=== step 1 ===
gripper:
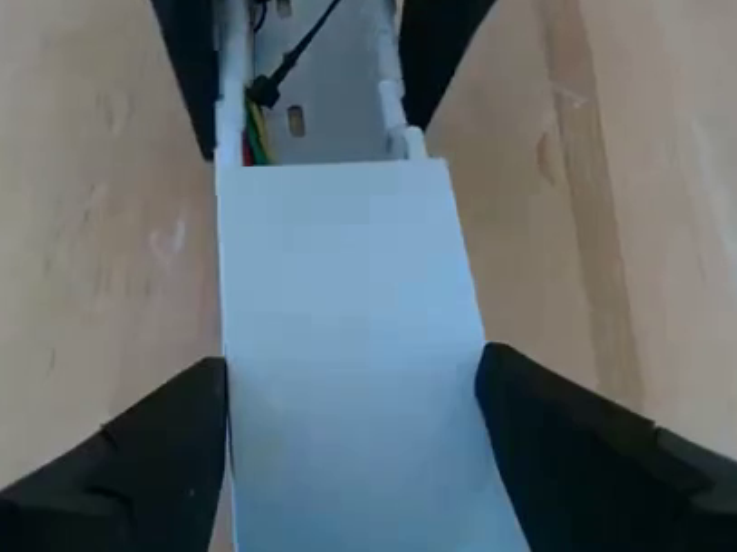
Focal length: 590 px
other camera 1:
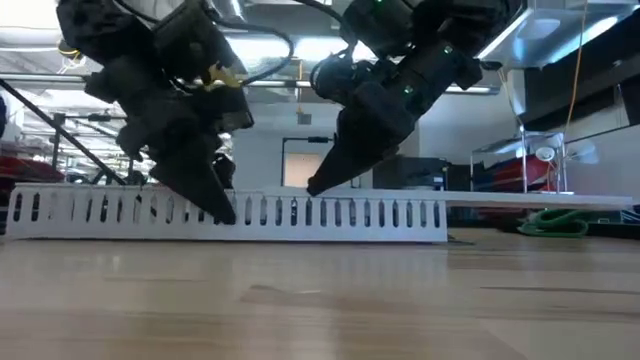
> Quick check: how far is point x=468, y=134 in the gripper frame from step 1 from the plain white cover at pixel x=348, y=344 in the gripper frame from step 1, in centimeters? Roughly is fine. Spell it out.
Eleven centimetres
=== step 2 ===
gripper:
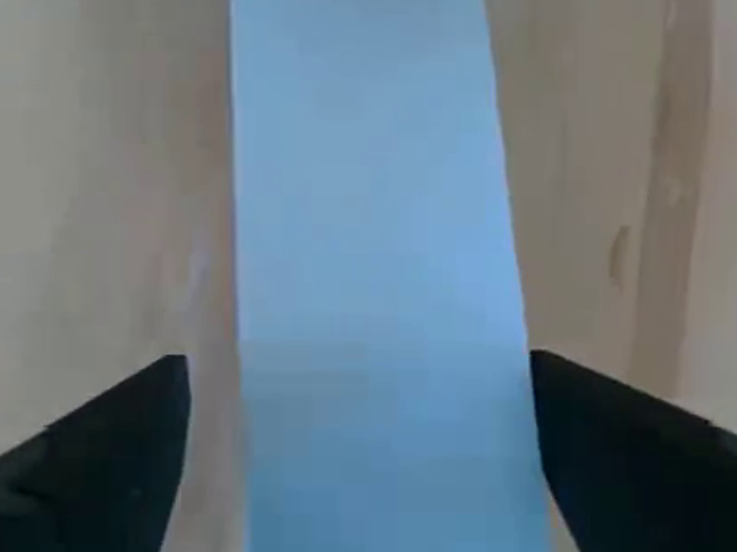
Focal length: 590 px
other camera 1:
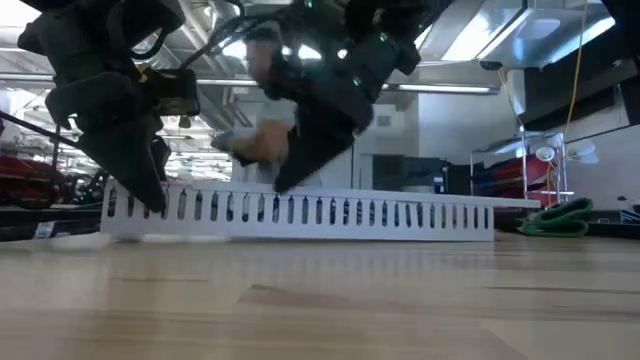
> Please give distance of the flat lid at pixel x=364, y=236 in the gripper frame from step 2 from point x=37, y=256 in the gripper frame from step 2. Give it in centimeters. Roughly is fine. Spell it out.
Ten centimetres
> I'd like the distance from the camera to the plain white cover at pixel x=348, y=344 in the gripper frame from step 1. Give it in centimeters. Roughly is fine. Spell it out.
Ten centimetres
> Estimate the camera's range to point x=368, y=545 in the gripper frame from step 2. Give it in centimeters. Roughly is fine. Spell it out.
Nine centimetres
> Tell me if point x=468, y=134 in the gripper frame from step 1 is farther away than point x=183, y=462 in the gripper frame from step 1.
Yes
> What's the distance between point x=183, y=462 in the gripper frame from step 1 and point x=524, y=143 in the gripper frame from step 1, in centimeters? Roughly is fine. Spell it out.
Fifteen centimetres
